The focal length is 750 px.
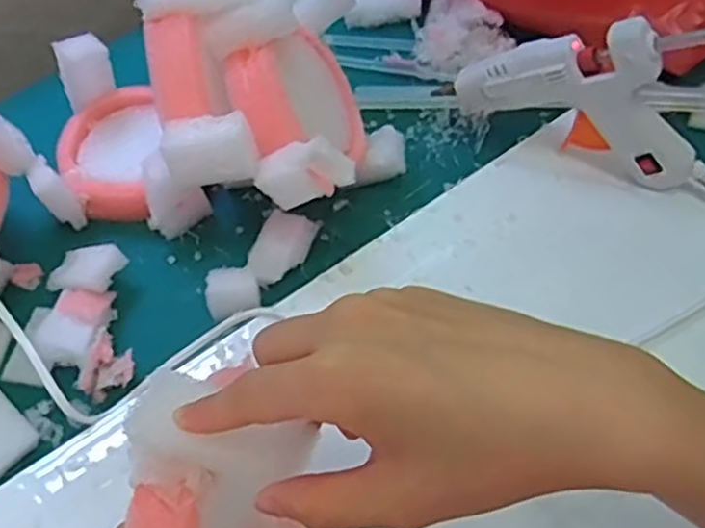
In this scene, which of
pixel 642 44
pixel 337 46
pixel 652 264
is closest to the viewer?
pixel 642 44

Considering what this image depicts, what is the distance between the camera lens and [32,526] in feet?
1.19

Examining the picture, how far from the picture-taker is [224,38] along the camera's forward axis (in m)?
0.41

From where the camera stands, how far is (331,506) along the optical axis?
22.1 cm

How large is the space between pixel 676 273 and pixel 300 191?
0.732 feet

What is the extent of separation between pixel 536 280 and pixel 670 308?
7.4cm

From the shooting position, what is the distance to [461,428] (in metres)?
0.20

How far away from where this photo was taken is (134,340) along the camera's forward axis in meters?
0.42

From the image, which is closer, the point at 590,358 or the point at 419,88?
the point at 590,358

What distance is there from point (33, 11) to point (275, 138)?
39.2 centimetres

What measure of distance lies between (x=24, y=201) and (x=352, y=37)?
271 millimetres

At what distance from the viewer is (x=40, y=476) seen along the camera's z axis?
0.38 m

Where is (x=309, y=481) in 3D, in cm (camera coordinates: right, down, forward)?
(-1.3, 6.5, 22.9)

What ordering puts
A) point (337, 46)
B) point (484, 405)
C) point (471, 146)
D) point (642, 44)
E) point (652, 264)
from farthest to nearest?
point (337, 46), point (471, 146), point (652, 264), point (642, 44), point (484, 405)

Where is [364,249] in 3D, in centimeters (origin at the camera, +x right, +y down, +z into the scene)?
(0.6, -0.9, 45.8)

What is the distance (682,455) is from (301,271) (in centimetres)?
27.9

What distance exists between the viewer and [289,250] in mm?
454

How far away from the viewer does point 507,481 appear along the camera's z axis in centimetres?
20.2

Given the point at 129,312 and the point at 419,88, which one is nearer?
the point at 129,312

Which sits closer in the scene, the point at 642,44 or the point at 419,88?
the point at 642,44

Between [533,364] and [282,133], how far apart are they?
0.23 metres

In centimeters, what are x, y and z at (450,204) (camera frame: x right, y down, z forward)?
(5.9, -3.7, 47.3)

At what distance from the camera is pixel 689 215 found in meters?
0.47
